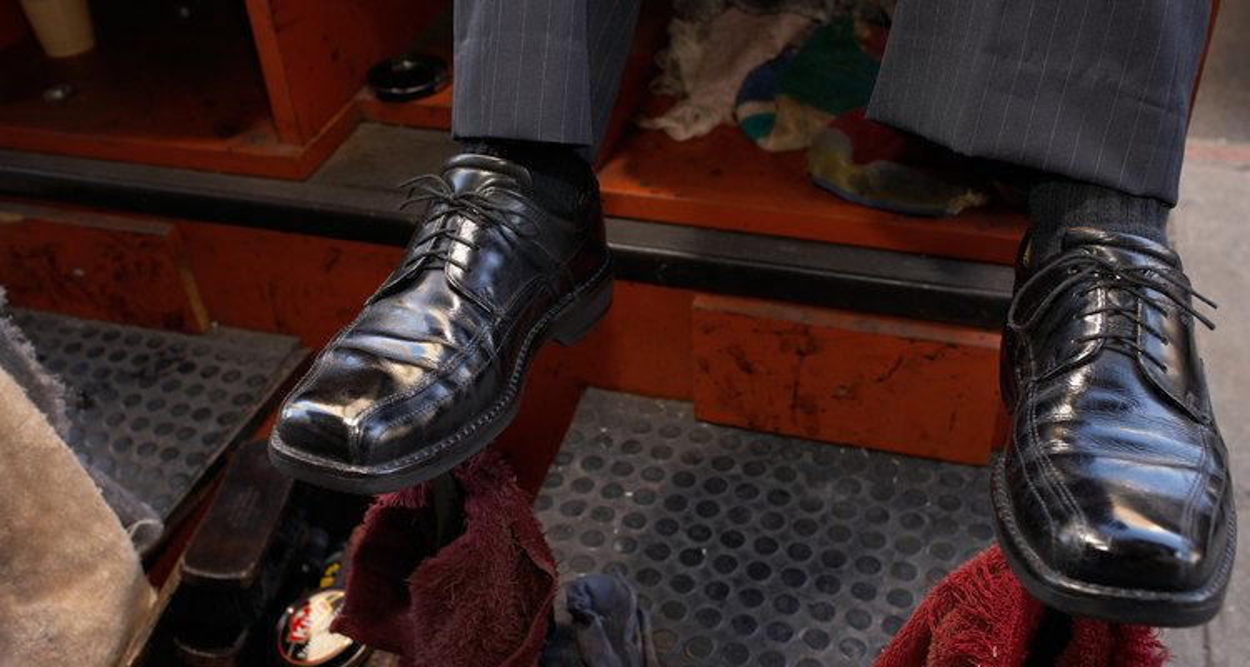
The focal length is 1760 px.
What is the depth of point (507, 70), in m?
1.085
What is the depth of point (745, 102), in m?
1.408
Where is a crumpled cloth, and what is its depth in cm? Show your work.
Position in the image: (720, 67)
Opposite edges: (647, 129), (795, 14)
Apparent span = √((795 - 647)² + (129 - 14)²) = 187 px
Actual span ≈ 15.6 cm
Depth = focal length · actual span / apparent span = 1760 · 15.6 / 187 = 146.8 cm
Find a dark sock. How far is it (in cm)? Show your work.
Position in the image: (1090, 212)
Opposite edges: (1029, 212), (1170, 210)
Apparent span = √((1170 - 1029)² + (212 - 210)²) = 141 px
Actual span ≈ 8.3 cm
Depth = focal length · actual span / apparent span = 1760 · 8.3 / 141 = 103.6 cm
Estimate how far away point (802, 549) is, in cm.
123.8
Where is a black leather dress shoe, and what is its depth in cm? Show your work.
Position in the image: (1114, 439)
Opposite edges: (1090, 232), (1134, 622)
Apparent span = √((1134 - 1090)² + (622 - 232)²) = 392 px
Actual span ≈ 20.8 cm
Depth = focal length · actual span / apparent span = 1760 · 20.8 / 392 = 93.4 cm
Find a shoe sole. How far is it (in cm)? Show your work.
Position in the image: (475, 429)
Opposite edges: (319, 486), (609, 305)
Apparent span = √((609 - 319)² + (486 - 305)²) = 342 px
Actual span ≈ 19.5 cm
Depth = focal length · actual span / apparent span = 1760 · 19.5 / 342 = 100.4 cm
